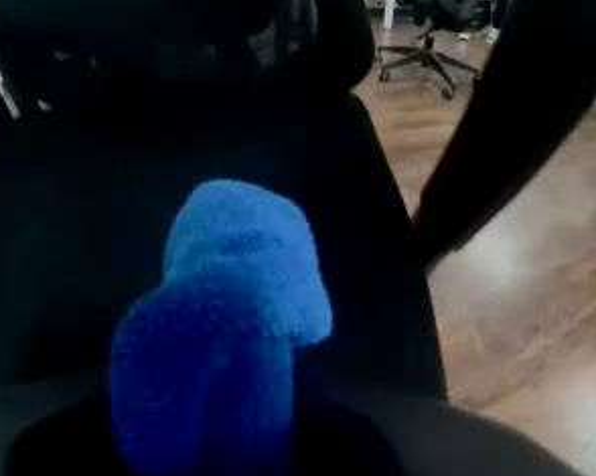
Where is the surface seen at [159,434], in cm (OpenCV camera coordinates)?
(-2.9, 4.7, 6.1)

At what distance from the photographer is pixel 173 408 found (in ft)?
0.203

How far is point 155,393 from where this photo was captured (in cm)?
6.1

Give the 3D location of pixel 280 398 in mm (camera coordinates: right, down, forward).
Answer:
(-3, 39, 72)

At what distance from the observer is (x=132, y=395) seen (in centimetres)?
6.1

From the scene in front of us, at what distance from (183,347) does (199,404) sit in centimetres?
1.5

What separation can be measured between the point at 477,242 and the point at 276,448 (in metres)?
1.160

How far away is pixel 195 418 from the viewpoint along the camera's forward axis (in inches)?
2.53

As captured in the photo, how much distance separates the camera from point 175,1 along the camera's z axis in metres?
0.231

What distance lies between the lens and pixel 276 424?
71 mm

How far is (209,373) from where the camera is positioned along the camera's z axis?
0.065 m

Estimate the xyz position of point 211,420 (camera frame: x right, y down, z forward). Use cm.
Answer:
(-1.8, 4.3, 6.6)

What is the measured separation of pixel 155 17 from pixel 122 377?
326 mm

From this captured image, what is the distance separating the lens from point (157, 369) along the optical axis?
0.199 feet

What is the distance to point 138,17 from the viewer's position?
23.4 centimetres
